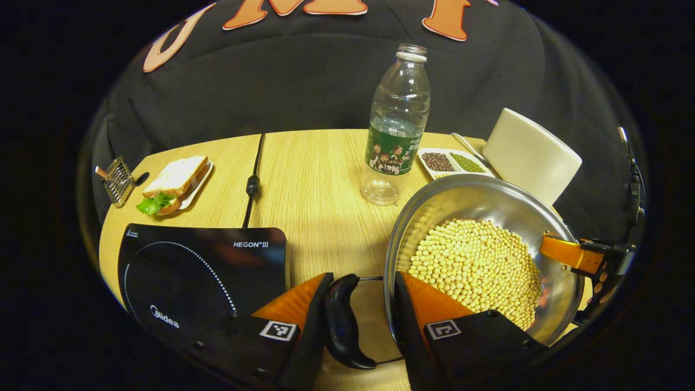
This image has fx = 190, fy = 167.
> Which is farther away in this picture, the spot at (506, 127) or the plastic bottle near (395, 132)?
The spot at (506, 127)
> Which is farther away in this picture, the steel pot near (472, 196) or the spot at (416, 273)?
The steel pot near (472, 196)
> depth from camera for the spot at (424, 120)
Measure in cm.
14.9 cm
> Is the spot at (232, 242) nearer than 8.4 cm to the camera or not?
No
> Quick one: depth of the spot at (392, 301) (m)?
0.095 m
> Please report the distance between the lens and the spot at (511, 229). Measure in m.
0.166 m
